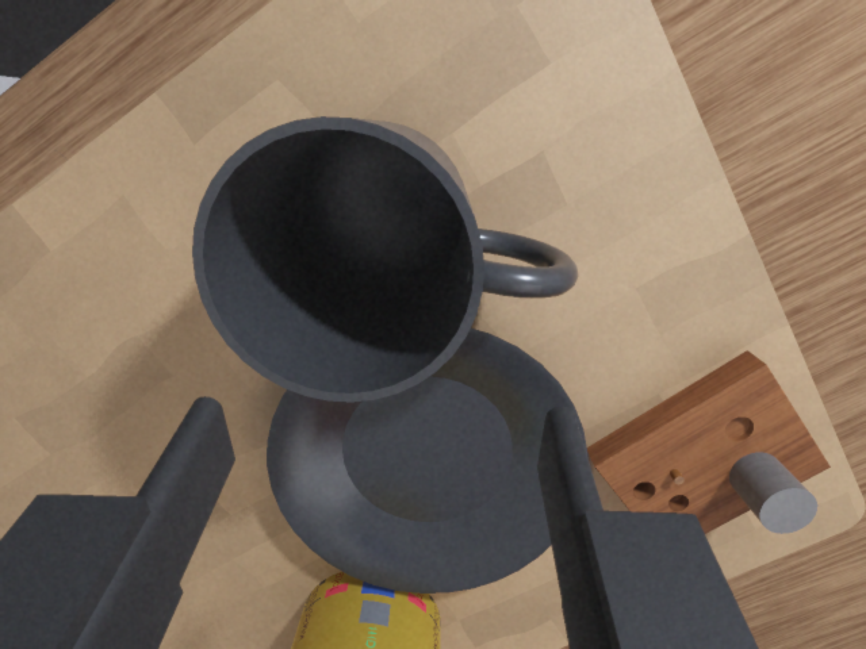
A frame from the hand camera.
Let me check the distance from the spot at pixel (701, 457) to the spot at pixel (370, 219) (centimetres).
20 cm
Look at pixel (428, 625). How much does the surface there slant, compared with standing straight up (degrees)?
1 degree
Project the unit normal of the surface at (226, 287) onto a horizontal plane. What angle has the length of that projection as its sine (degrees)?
90 degrees
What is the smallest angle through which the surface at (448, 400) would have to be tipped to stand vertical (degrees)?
90 degrees
